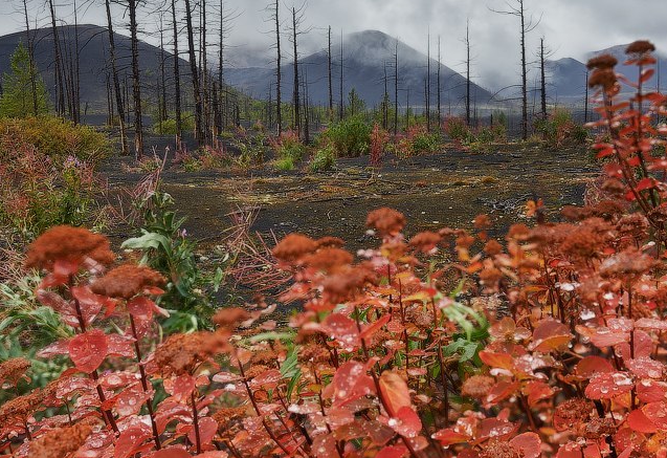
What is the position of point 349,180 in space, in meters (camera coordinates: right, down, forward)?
(0.38, -0.94, 9.39)

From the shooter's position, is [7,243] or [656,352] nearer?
[656,352]

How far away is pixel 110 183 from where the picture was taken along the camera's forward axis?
10.2 m

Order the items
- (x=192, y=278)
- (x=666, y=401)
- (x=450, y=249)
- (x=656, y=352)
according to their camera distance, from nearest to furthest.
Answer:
1. (x=666, y=401)
2. (x=656, y=352)
3. (x=192, y=278)
4. (x=450, y=249)

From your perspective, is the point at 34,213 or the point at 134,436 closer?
the point at 134,436

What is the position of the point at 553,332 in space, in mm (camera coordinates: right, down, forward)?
(564, 262, 1173)

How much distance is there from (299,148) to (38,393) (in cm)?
1412

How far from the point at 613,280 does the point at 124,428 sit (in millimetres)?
1385

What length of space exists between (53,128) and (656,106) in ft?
60.2

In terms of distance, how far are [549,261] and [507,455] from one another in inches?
32.1

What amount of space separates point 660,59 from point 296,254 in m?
1.42

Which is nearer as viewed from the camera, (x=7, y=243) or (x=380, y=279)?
(x=380, y=279)

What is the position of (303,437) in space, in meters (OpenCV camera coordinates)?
(-0.08, 0.67, 1.59)

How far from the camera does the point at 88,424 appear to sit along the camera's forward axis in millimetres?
1221

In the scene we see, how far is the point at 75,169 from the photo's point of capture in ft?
18.9

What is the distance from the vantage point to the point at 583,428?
1106 mm

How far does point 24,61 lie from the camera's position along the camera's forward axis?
34.2 meters

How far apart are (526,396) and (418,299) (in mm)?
460

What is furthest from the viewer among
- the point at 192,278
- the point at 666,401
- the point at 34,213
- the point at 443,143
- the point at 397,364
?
the point at 443,143

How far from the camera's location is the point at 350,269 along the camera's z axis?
3.58ft

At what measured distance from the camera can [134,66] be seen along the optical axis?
1864 centimetres

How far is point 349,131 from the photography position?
1444 cm

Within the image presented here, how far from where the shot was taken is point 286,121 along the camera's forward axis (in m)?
38.2
